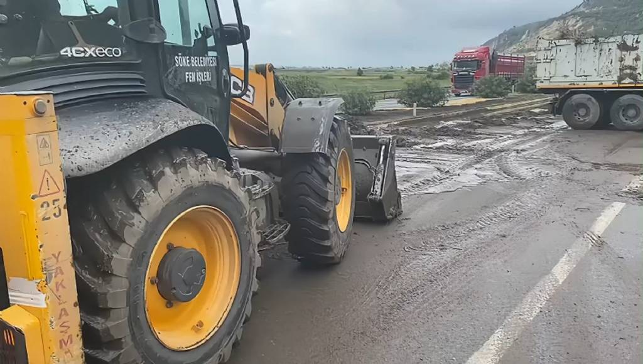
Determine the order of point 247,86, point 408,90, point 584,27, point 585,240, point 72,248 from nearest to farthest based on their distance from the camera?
1. point 72,248
2. point 247,86
3. point 585,240
4. point 408,90
5. point 584,27

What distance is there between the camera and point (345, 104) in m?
22.2

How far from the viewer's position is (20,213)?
6.99 feet

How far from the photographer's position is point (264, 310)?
4.49 meters

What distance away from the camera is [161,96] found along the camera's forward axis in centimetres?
357

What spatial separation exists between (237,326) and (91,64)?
1.80 meters

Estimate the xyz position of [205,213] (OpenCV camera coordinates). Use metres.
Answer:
(-0.68, 0.19, 3.21)

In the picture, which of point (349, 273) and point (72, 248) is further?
point (349, 273)

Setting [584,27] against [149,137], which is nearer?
[149,137]

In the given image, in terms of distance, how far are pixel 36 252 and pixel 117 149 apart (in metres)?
0.63

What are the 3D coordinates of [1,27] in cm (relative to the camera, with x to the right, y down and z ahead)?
(-165, -80, 282)

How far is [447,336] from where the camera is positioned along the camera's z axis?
4.02 metres

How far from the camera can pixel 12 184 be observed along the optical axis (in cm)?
211

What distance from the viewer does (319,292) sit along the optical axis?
4816mm

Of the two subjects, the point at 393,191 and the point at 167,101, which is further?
the point at 393,191

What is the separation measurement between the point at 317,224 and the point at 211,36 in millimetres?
1875

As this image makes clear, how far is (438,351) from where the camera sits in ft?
12.5

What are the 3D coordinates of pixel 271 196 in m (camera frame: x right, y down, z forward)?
(-0.44, 0.13, 4.79)

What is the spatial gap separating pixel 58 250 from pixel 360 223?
4.92 metres

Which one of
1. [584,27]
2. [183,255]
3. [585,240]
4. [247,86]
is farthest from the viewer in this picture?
[584,27]

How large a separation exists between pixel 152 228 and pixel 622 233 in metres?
5.68

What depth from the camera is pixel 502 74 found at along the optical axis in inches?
1667

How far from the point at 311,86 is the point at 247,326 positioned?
17.9 m
